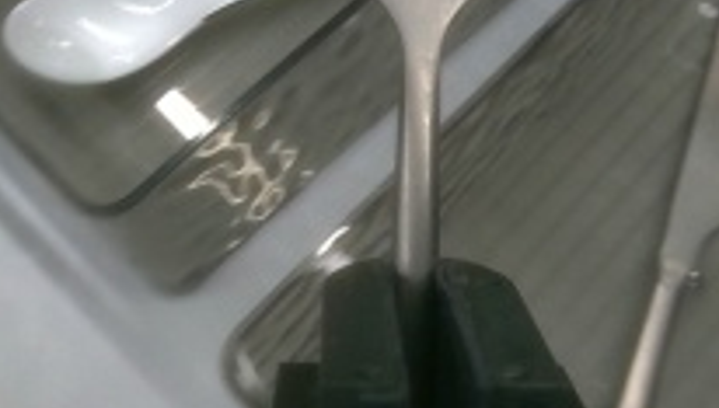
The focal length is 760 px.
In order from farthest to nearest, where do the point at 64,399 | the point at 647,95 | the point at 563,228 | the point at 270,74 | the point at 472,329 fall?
the point at 647,95 → the point at 563,228 → the point at 64,399 → the point at 270,74 → the point at 472,329

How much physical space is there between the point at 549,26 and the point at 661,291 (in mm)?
101

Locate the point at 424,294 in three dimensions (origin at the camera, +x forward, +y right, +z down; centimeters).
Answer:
(9.6, 0.8, 1.2)

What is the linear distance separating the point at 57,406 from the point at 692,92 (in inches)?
9.73

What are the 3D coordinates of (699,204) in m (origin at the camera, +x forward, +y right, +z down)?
(0.264, 0.117, 0.000)

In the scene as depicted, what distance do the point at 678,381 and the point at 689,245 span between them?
0.154 ft

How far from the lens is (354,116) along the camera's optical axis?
25.7 cm

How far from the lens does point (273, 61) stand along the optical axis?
287mm

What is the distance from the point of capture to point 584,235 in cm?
26.0

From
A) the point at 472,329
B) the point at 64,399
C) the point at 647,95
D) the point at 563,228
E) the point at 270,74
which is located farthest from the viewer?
the point at 647,95

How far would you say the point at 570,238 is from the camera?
0.851 ft

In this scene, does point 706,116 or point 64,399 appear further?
point 706,116

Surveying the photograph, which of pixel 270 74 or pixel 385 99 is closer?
pixel 270 74

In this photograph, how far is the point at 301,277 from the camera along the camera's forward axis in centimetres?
17.7

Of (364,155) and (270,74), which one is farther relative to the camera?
(364,155)

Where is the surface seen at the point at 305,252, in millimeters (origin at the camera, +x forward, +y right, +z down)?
(259, -19, 17)

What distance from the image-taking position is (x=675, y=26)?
11.56 inches

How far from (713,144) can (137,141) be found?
0.673ft

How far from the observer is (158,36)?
27.5cm

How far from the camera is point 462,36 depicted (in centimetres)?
28.8

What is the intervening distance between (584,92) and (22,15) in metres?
0.201

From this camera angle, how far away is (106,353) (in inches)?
9.64
